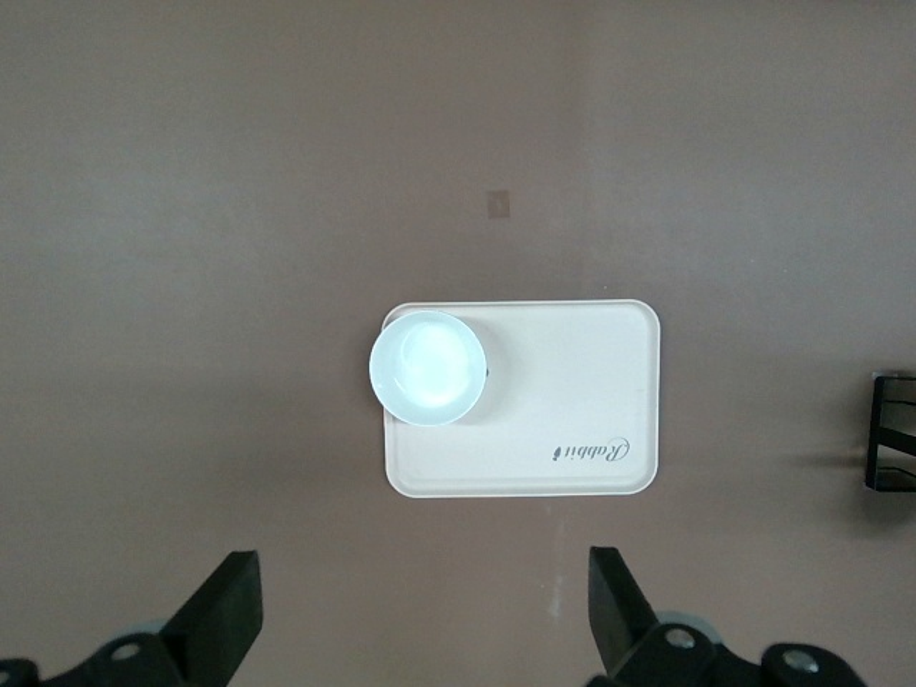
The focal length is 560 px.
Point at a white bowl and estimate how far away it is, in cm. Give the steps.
Pixel: (427, 361)
Edge pixels: (369, 368), (485, 368)
Size in the image = 485 − 369 = 116 px
Physical size ≈ 11.8 cm
Depth = focal length × physical size ÷ size in the image = 560 × 11.8 ÷ 116 = 57.0 cm
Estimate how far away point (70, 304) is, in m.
0.615
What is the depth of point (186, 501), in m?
0.635
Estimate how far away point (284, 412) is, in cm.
62.5
